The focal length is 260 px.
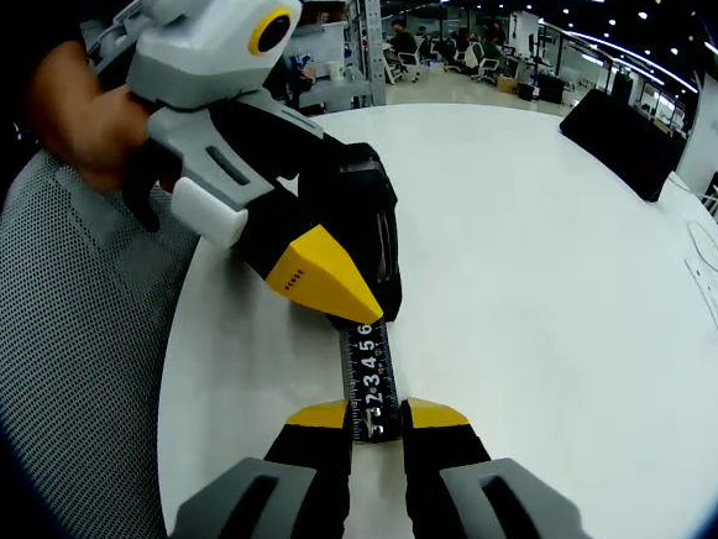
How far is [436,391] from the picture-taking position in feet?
0.408

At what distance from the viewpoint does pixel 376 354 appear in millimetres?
123

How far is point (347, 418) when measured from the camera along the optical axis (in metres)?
0.089

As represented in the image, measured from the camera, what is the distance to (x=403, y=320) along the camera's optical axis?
154 millimetres

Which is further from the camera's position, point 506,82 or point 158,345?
point 506,82

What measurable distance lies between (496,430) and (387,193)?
0.133 meters

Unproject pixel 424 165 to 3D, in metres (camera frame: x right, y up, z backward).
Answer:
(0.070, 0.114, -0.263)

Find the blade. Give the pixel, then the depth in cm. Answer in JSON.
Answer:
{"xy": [368, 370], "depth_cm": 11.8}

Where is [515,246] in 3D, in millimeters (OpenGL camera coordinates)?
(123, 19, -179)

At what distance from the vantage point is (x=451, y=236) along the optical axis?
19.2 cm

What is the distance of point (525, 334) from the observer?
5.33 inches

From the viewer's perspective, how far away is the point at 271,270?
10.2 cm

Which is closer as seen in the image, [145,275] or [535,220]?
[145,275]

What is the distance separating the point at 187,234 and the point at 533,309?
0.313 metres

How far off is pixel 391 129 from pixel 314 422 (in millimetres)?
365

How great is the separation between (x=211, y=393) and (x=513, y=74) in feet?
16.380

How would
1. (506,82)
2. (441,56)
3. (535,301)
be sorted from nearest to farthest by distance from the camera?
(535,301)
(506,82)
(441,56)

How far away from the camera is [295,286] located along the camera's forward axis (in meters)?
0.105
